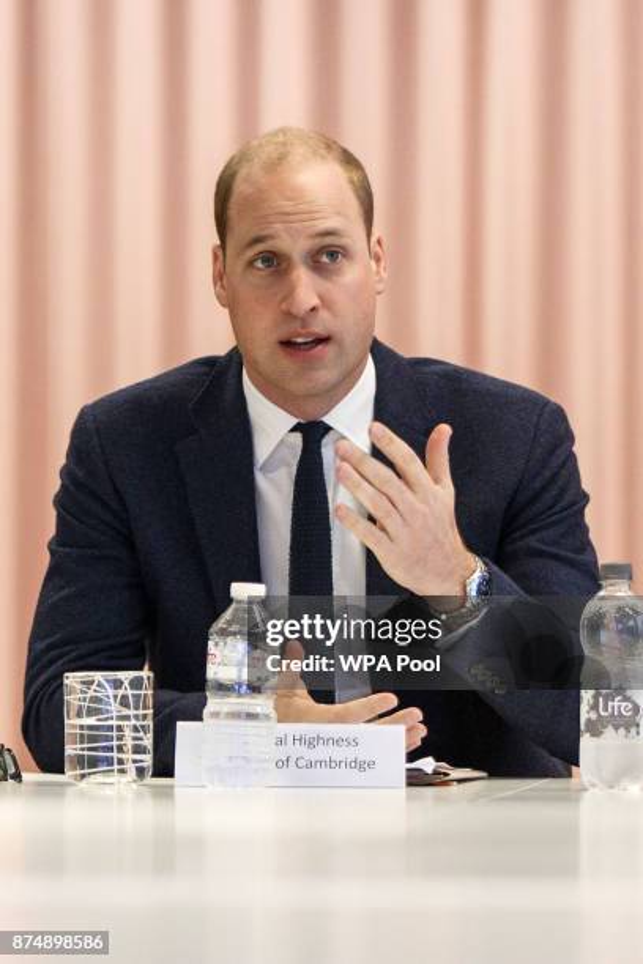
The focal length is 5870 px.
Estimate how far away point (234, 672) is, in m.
5.261
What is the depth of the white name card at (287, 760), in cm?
522.6
